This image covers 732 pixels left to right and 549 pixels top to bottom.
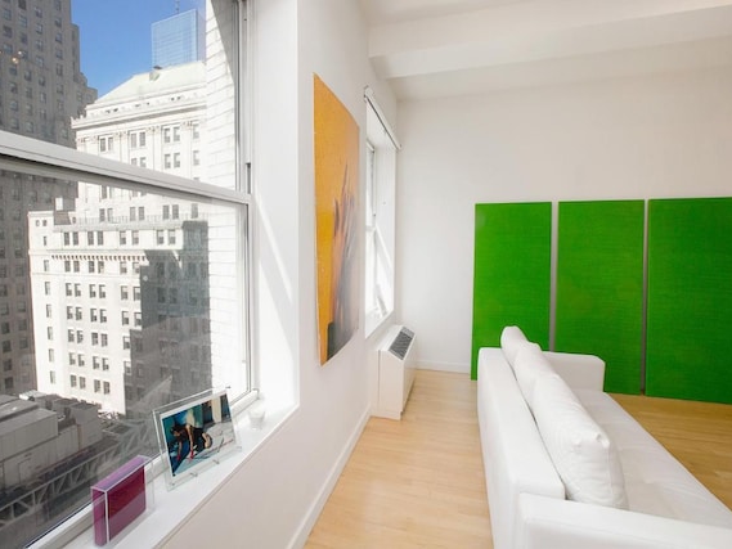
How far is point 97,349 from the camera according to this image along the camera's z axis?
102cm

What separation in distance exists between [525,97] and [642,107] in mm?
1088

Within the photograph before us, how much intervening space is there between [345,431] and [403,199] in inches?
106

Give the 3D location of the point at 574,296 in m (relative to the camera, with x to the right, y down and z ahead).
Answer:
(2.11, 0.22, 3.60)

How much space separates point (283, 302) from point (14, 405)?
0.94 m

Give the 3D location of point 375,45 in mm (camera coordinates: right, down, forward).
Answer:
(69, -1810, 2811)

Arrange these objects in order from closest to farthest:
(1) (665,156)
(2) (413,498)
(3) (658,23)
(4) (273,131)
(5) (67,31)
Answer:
(5) (67,31)
(4) (273,131)
(2) (413,498)
(3) (658,23)
(1) (665,156)

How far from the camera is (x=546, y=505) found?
112cm

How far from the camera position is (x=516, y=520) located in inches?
46.2

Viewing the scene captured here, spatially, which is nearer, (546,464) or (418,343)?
(546,464)

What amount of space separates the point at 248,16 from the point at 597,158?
3529 millimetres

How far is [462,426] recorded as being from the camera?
2863 mm

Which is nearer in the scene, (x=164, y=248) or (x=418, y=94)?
(x=164, y=248)

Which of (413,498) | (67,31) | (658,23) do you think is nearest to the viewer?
(67,31)

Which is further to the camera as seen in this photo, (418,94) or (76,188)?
(418,94)

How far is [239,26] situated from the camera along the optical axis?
5.22ft

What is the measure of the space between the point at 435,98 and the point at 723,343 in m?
3.70

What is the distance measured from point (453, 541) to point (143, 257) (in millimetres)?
1862

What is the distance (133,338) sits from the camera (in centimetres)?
112

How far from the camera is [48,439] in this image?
2.87ft

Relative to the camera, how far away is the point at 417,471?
2276 millimetres

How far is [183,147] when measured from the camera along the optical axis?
50.7 inches

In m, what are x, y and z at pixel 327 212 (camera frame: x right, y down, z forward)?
(-0.21, -0.33, 1.93)
